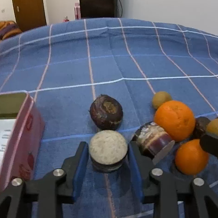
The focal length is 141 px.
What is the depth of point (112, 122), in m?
0.14
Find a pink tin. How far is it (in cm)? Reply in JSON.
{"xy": [24, 137], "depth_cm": 11.3}
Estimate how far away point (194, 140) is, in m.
0.11
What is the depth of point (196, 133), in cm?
13.0
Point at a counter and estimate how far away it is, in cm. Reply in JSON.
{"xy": [134, 63], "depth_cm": 25.8}
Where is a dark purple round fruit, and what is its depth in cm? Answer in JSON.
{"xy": [106, 111], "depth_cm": 14.5}
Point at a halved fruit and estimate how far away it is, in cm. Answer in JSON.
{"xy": [107, 151], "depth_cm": 10.8}
